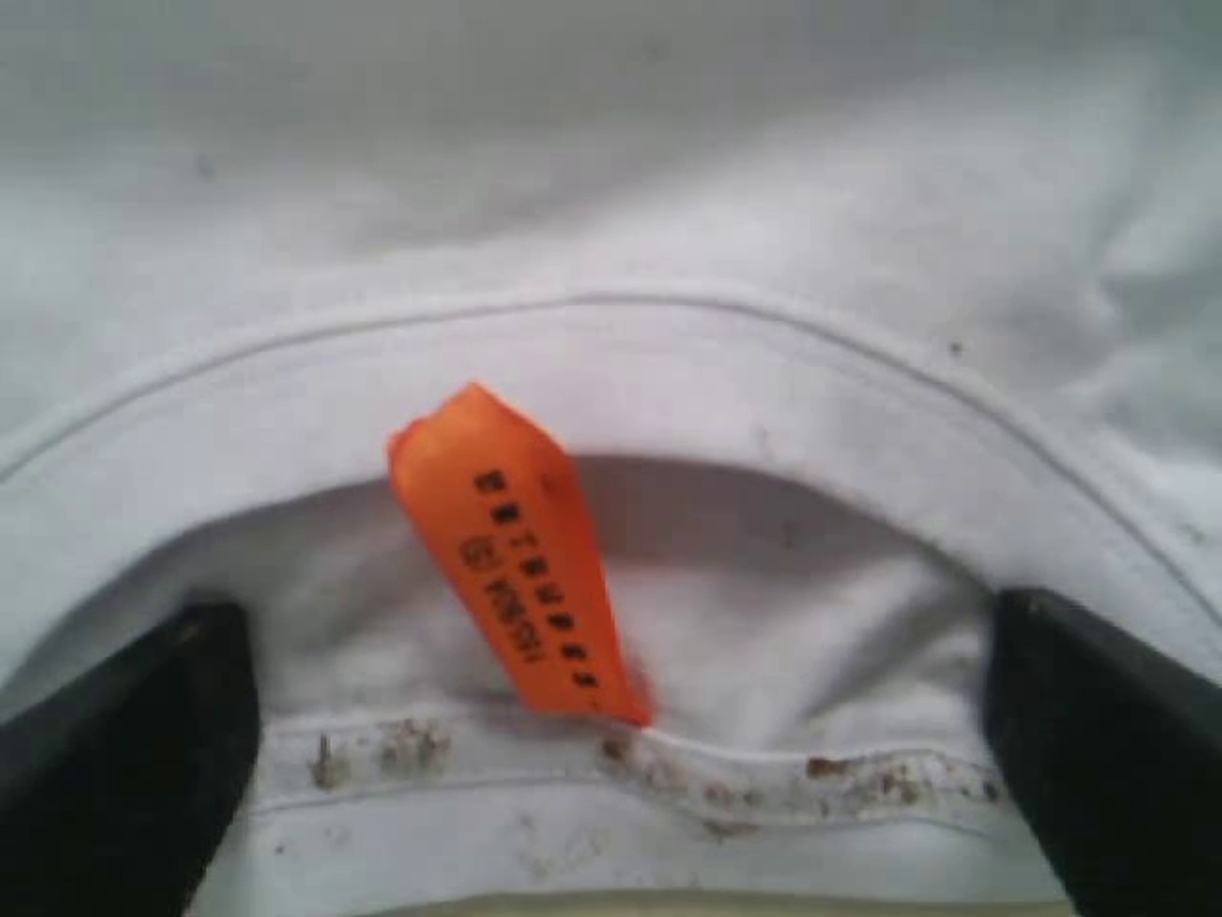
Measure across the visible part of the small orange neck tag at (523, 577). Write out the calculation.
Physical size ≈ 1.7 cm
Edge pixels: (470, 611), (594, 532)
Apparent size = sqrt((594 - 470)^2 + (611 - 532)^2) = 147 px
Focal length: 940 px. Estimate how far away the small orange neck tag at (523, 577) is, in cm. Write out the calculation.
Distance from the camera = focal length * physical size / apparent size = 940 * 1.7 / 147 = 10.9 cm
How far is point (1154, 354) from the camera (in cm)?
11.5
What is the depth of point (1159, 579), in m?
0.114
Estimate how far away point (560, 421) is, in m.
0.109
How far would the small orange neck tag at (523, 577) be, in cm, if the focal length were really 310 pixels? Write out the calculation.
Distance from the camera = focal length * physical size / apparent size = 310 * 1.7 / 147 = 3.6 cm
